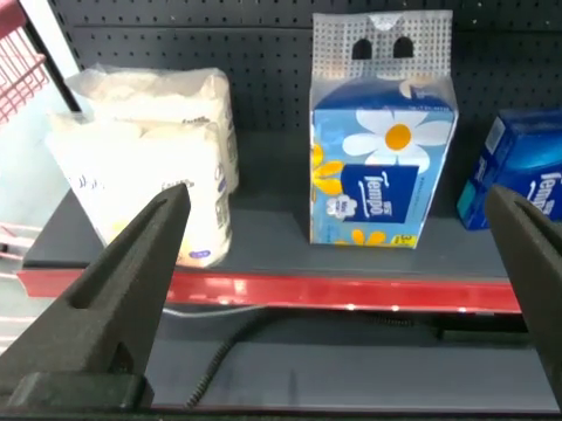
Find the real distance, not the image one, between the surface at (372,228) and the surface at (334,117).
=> 15.9 cm
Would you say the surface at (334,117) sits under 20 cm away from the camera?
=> no
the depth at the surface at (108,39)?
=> 57.9 cm
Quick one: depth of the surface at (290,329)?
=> 84.6 cm
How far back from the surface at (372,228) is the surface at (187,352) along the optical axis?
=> 37.3 cm
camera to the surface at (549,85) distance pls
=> 55.6 cm
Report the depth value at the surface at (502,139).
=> 40.8 cm
